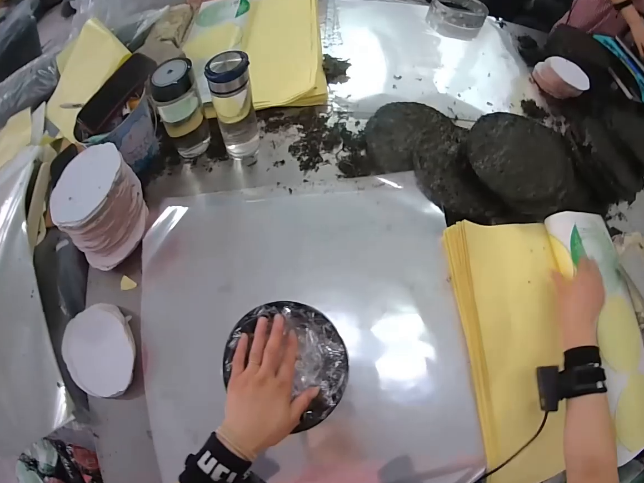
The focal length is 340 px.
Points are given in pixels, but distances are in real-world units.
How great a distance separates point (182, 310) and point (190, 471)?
0.775 feet

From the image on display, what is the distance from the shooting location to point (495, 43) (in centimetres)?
79.3

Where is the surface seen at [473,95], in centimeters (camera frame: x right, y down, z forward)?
(32.9, -34.5, 68.0)

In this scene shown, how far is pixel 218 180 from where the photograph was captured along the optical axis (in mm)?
608

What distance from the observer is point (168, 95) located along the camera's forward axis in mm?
476

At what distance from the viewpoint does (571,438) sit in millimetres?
307

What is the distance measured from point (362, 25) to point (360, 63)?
18.3 cm

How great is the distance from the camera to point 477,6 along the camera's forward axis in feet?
2.73

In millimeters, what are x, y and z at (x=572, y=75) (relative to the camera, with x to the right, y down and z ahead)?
(622, -462, 642)

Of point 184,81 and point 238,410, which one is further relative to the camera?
point 184,81

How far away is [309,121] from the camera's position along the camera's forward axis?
2.122 ft

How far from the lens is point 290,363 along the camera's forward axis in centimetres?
42.8

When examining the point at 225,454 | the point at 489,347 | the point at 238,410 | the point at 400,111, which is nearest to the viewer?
the point at 225,454

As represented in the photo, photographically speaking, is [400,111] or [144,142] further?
[400,111]

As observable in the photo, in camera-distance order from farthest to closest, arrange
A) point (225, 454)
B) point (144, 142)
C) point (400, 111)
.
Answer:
point (400, 111) → point (144, 142) → point (225, 454)

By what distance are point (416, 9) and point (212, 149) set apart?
2.436ft

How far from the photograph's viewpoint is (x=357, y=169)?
600 millimetres

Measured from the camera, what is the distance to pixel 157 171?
62.0cm

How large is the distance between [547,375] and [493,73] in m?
0.74

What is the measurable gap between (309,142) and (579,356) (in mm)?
582

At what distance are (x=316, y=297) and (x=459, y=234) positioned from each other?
0.802ft

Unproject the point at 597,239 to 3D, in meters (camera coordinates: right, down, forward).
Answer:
(0.519, -0.009, 0.495)
